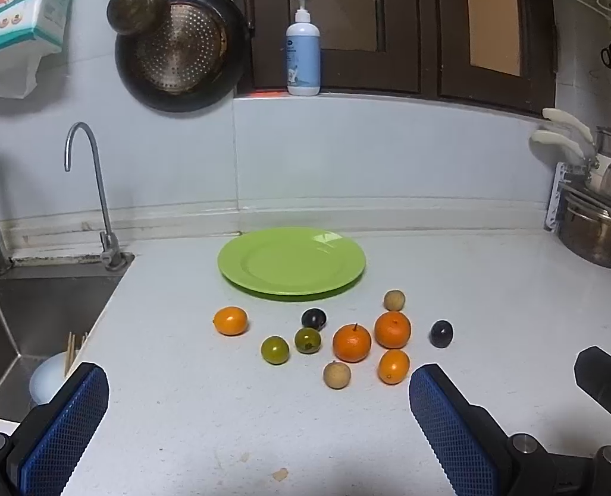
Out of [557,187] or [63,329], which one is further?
[557,187]

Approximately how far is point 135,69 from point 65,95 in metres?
0.16

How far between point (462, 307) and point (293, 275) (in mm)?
242

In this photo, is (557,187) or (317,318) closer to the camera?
(317,318)

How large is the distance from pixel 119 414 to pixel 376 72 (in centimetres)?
69.6

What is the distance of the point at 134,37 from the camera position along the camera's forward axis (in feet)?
1.52

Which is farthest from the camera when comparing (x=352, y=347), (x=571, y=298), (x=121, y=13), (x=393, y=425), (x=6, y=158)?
(x=6, y=158)

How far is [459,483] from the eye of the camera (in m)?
0.07

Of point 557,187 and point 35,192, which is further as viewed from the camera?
point 557,187

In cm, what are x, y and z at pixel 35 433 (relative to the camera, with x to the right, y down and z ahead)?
(-6.1, 4.3, 5.9)

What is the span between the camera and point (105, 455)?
0.23 meters

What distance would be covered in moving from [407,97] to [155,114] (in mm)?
483

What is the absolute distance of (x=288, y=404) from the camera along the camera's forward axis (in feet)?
1.02

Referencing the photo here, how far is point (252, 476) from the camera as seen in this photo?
0.24 meters

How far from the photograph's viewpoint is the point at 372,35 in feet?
2.08

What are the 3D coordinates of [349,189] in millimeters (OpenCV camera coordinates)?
(83, -109, 675)

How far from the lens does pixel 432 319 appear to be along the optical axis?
43.7cm

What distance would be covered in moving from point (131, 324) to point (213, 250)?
0.23m

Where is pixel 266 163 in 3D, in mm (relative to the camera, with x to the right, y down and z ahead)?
(-66, -151, 633)

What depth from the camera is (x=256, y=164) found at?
633mm

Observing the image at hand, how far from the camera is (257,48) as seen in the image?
0.60 meters

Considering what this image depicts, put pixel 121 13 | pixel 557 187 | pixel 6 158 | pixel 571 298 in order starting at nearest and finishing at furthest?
1. pixel 121 13
2. pixel 571 298
3. pixel 6 158
4. pixel 557 187

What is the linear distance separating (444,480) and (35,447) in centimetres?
28.4
